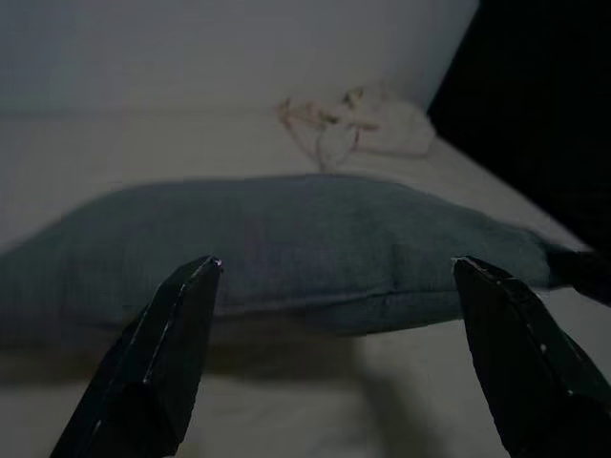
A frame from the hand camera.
Comparing the point at (402, 282) with the point at (226, 77), the nearer to the camera is the point at (402, 282).
The range from the camera to the pillow at pixel (287, 248) is 9.4 in.
From the viewpoint of this photo, the point at (397, 277) is 8.9 in away.
The real-world distance between the point at (96, 282) and the pillow at pixel (287, 248) is approximately 4.6 in.
A straight line from the point at (226, 77) to the point at (402, 282) would be 29.8 in long.
The distance between the camera and the point at (111, 438) comes out to 2.5 in.
